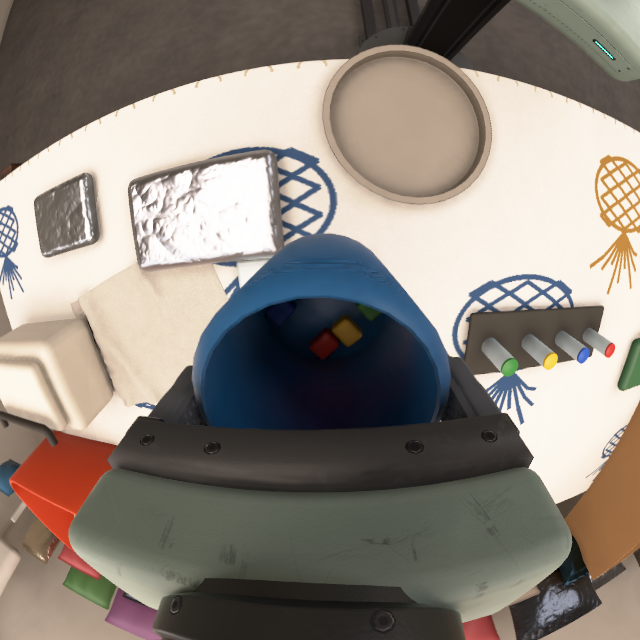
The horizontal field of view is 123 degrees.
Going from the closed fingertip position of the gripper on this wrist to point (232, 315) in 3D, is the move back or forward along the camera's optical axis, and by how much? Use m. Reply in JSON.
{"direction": "back", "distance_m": 0.068}

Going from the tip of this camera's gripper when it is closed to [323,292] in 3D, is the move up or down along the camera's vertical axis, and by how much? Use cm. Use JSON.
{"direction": "up", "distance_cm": 2.7}

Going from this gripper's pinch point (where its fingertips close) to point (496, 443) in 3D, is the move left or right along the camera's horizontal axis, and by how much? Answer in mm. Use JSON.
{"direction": "right", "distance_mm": 42}

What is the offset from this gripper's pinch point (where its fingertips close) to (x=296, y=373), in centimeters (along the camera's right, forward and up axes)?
(-1.9, 5.2, -2.1)

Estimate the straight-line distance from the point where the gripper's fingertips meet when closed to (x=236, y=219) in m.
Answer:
0.250

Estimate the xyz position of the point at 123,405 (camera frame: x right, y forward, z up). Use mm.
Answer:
(-407, 508, -177)

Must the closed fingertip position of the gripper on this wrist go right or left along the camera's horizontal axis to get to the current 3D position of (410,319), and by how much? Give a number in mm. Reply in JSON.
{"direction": "right", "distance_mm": 27}

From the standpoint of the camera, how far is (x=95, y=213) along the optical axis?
0.354m

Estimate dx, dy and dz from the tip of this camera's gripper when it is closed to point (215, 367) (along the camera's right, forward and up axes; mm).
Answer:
(-50, -33, -4)

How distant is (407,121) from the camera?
31.2 centimetres

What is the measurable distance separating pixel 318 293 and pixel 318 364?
0.497ft

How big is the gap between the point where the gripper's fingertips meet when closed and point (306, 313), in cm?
7.1

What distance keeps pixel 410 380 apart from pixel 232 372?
9.4cm

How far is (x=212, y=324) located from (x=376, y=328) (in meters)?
0.156

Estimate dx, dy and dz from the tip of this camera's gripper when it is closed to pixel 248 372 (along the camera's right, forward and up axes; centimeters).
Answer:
(-4.5, 0.9, -1.3)

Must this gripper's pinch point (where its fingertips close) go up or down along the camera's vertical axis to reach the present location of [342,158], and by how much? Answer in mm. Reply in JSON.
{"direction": "up", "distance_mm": 210}

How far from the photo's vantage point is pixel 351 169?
0.323 m

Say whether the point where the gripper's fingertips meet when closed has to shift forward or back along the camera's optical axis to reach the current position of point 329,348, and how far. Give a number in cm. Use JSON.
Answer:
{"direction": "forward", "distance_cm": 6.0}

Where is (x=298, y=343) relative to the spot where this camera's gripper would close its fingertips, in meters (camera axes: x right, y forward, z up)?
(-0.019, 0.076, -0.001)

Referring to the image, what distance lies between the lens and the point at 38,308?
43.2 cm
